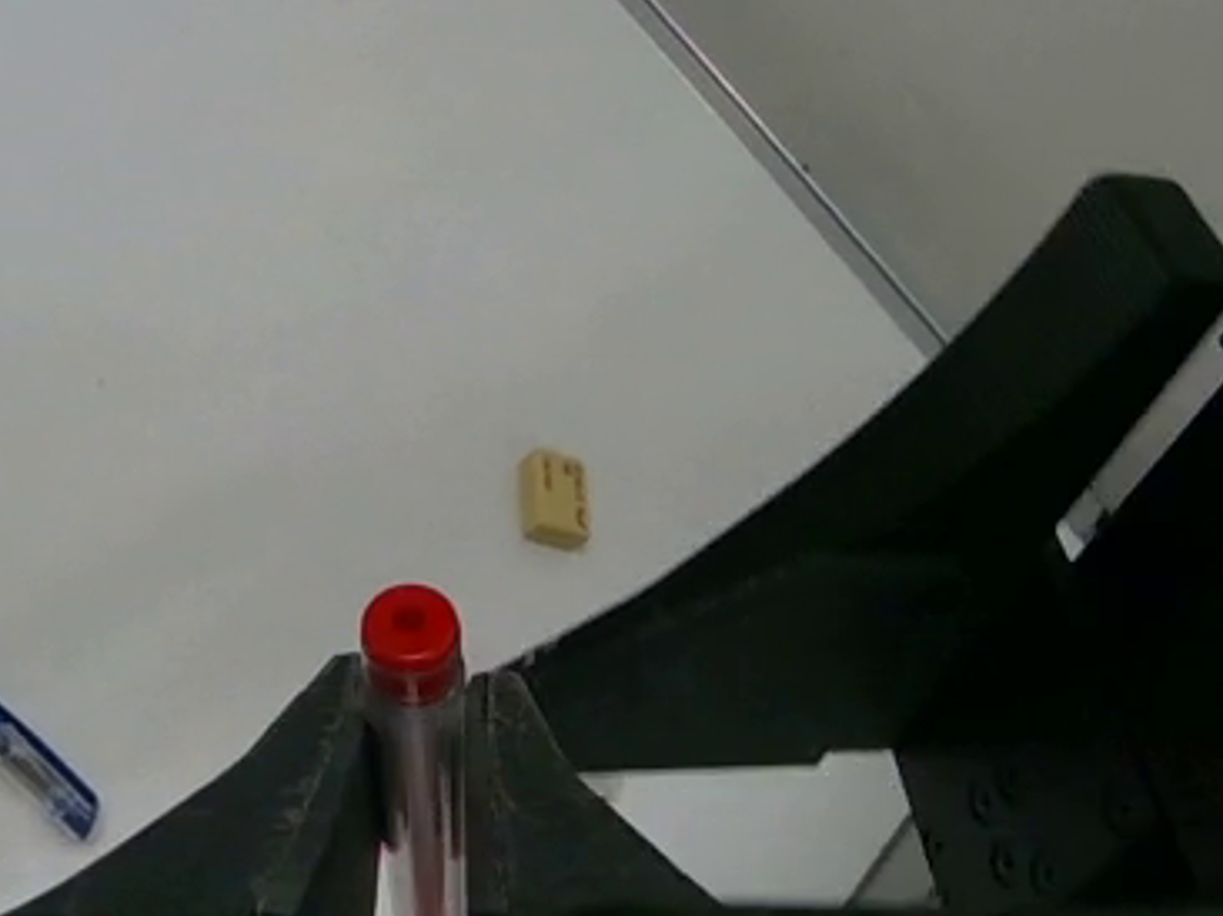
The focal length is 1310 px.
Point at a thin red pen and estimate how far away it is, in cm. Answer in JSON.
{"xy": [412, 790], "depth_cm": 12.4}
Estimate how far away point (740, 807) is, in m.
0.453
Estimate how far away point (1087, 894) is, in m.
0.171
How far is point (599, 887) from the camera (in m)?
0.083
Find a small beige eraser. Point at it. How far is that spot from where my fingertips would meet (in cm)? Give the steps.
Where the fingertips would meet: at (419, 690), depth ~ 14.9 cm
Small beige eraser: at (553, 496), depth ~ 46.3 cm
Forward = object depth - fingertip depth = 46.3 - 14.9 = 31.4 cm
Right of the fingertips ~ 3.6 cm
Down from the fingertips ~ -3.3 cm
Distance = sqrt(forward**2 + right**2 + down**2) = sqrt(31.4**2 + 3.6**2 + (-3.3)**2) = 31.8 cm
